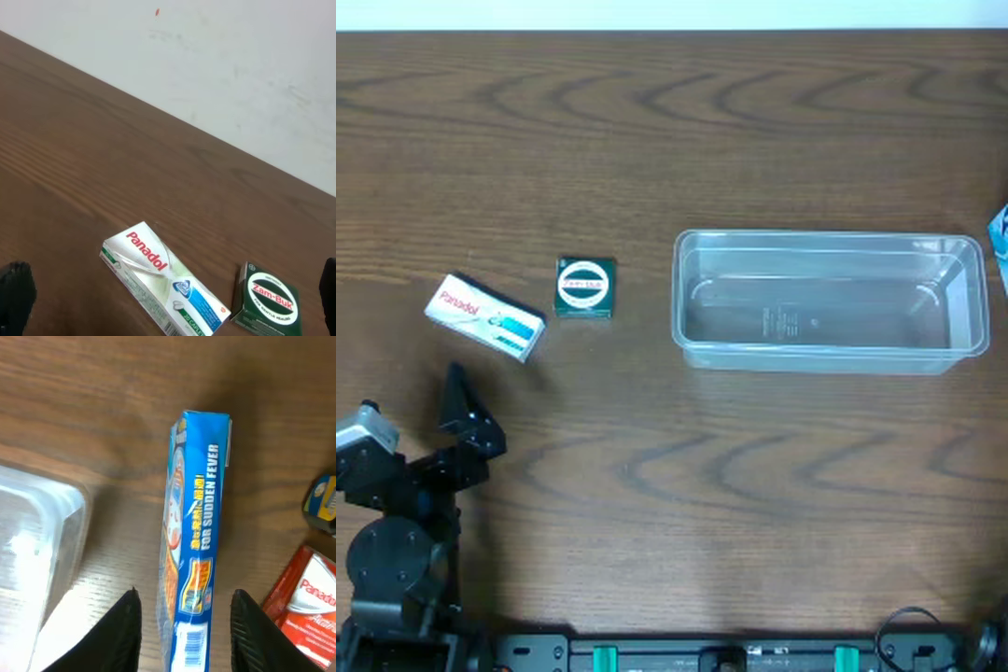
Q: I'm wondering how far point 335,529 is from the red Panadol box seen at 321,606. Use inches.
A: 2.9 inches
Q: In three-dimensional space, how far apart are point 102,467 and point 247,429 (inches)?
A: 5.2 inches
Q: Pick the farther one: point 335,529 or point 267,508.
A: point 267,508
Q: Q: distance between point 334,603 and point 255,531 (inches)?
A: 3.5 inches
